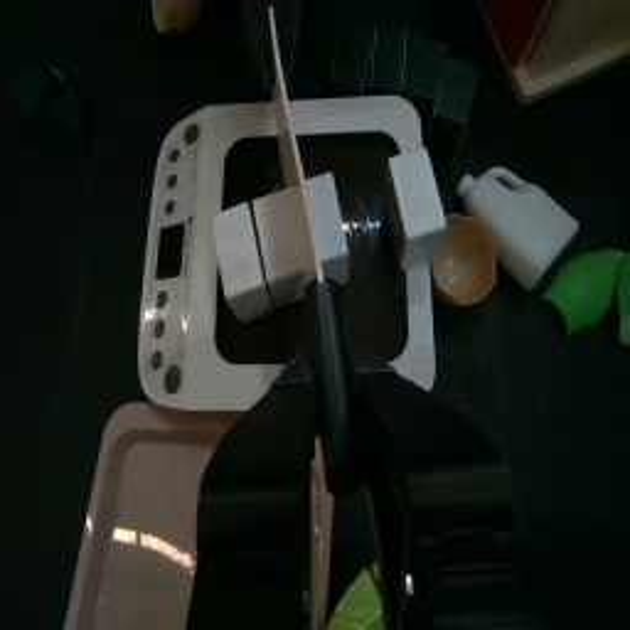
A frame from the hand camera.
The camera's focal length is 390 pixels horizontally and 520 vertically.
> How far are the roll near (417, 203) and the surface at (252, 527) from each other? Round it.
16 centimeters
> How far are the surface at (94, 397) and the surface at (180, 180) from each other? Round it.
12 centimeters
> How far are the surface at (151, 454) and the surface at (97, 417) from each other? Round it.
4 centimeters
